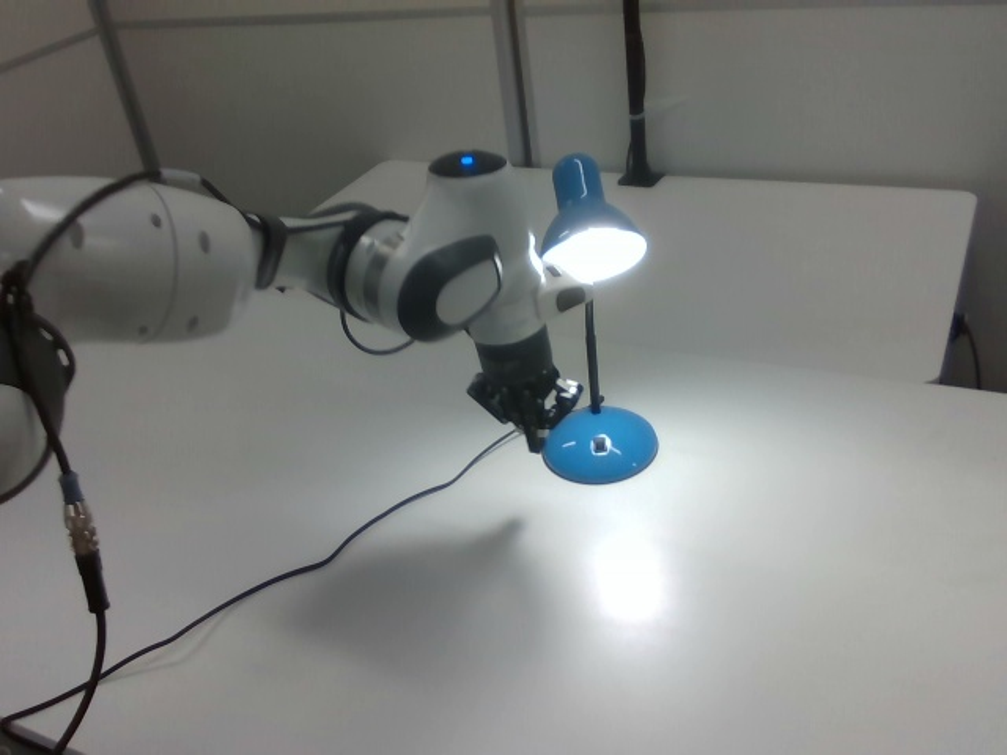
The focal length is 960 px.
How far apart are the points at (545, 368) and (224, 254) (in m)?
0.400
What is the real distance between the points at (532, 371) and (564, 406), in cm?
5.9
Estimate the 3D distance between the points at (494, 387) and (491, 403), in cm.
2.6
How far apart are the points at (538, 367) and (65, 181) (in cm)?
48.4
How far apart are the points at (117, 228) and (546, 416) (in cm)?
53.2
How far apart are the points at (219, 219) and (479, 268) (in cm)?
24.0
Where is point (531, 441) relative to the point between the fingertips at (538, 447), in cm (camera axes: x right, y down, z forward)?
-0.9, -0.8, -1.9
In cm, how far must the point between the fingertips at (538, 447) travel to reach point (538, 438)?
2.5
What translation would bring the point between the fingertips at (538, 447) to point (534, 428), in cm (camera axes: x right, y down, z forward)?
-0.6, -2.3, -3.8
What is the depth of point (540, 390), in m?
0.978
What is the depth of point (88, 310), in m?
0.583
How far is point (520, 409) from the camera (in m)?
1.009
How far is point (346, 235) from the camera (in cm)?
83.6
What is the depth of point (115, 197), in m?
0.595
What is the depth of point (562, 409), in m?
0.983
